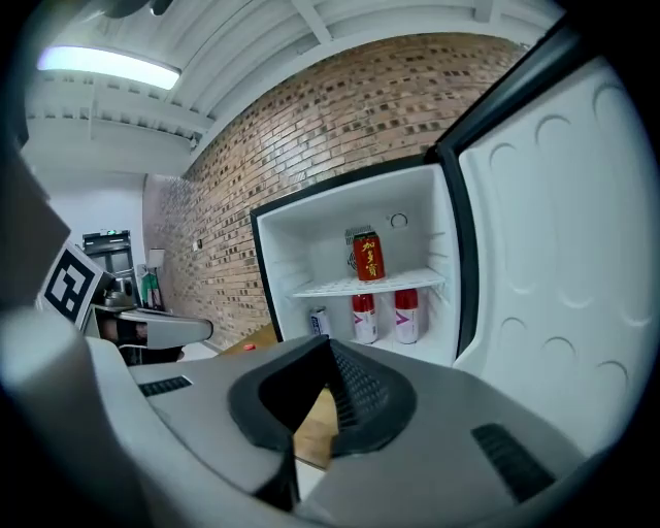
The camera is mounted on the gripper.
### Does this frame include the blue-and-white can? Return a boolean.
true

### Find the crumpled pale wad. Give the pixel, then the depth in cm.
no crumpled pale wad in view

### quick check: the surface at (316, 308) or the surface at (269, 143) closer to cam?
surface at (316, 308)

